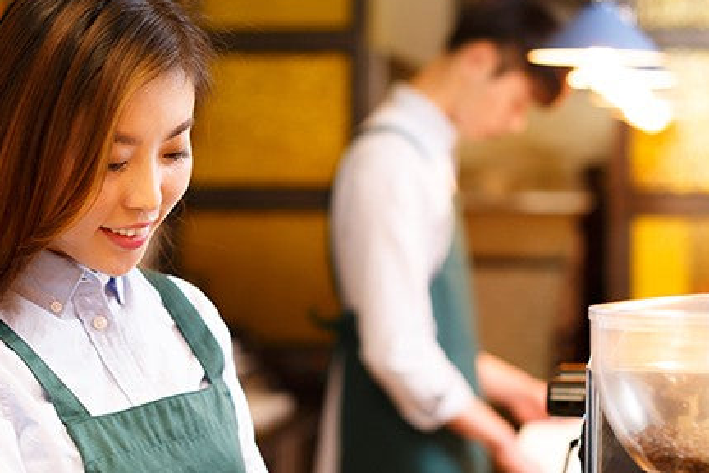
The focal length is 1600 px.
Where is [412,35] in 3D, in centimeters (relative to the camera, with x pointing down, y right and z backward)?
(-76, 22, -606)

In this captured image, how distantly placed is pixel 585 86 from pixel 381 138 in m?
0.49

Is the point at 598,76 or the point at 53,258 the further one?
the point at 598,76

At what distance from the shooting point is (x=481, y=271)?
22.9 feet

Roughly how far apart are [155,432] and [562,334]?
16.9ft

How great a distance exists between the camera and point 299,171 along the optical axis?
5.25 m

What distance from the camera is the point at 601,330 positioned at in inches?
49.6

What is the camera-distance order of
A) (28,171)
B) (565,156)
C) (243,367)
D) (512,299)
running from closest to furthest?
(28,171) < (243,367) < (512,299) < (565,156)

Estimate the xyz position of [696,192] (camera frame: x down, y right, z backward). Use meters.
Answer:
(-0.16, 1.24, -5.79)

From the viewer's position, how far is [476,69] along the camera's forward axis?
367cm

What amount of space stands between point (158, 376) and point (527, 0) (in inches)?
86.2

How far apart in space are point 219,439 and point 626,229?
4.34 m

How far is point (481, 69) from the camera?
3.67 m

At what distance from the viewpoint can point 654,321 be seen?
1.21 m

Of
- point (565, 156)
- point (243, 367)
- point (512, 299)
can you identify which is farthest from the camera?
point (565, 156)

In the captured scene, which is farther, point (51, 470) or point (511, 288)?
point (511, 288)

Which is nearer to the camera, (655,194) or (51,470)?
(51,470)

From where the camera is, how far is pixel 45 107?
1.43 m

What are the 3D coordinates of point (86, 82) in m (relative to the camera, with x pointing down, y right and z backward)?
(-0.14, -0.24, -1.43)

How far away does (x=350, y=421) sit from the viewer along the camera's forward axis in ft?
12.1

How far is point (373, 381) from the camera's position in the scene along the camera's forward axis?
3634mm

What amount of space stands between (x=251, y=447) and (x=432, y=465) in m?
1.88

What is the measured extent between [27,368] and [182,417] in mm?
205
